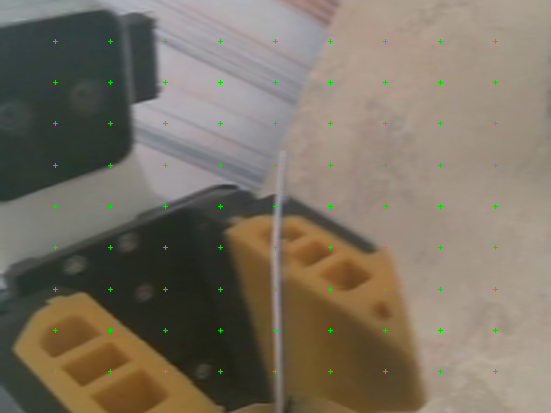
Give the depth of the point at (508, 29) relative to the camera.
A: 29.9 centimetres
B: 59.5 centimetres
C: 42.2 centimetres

C

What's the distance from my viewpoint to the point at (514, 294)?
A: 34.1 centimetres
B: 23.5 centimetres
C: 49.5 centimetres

A

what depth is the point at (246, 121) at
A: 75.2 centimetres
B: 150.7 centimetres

A

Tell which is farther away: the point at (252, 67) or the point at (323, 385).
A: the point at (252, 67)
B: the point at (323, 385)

A

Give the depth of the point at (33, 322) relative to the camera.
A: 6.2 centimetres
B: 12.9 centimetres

B

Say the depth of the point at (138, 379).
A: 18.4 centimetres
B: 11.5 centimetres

B

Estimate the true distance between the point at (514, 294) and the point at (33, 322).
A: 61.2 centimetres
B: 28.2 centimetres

B

